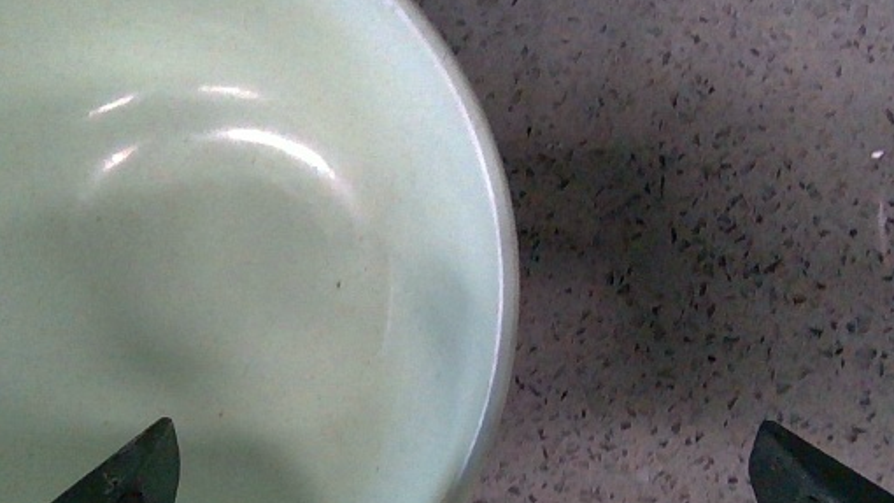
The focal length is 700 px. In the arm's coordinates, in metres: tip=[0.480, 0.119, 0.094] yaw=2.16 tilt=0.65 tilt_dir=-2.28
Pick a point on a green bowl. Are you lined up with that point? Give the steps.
Green bowl: pixel (167, 167)
Going straight down, the gripper lands at: (446, 438)
Offset right in the picture: about -0.071 m
Offset up in the picture: about 0.054 m
Picture right, in the arm's axes = (cos(yaw), sin(yaw)) = (cos(2.16), sin(2.16)) = (-0.556, 0.831)
Picture up, in the arm's axes = (-sin(yaw), cos(yaw)) = (-0.831, -0.556)
Move = offset right * picture right + offset up * picture up = -0.071 * (-0.556, 0.831) + 0.054 * (-0.831, -0.556) = (-0.005, -0.089) m
New position = tip + move = (0.480, 0.119) + (-0.005, -0.089) = (0.475, 0.030) m
Distance to move = sqrt((-0.005)^2 + (-0.089)^2) = 0.089 m
Lined up (within 0.02 m)? 0.089 >= 0.02, so no
